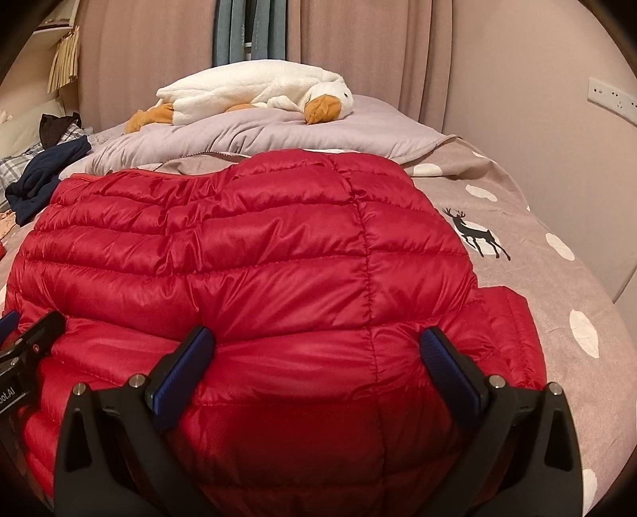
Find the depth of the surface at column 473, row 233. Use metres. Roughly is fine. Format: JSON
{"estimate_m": 0.24}

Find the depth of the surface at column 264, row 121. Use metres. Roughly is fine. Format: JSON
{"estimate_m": 0.41}

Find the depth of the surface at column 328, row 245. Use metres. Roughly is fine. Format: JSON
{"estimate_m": 0.11}

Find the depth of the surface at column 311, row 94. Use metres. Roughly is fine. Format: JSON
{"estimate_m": 0.53}

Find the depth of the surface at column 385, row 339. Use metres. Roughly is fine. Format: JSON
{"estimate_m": 0.10}

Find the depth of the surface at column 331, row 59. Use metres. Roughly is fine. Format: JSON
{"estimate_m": 0.84}

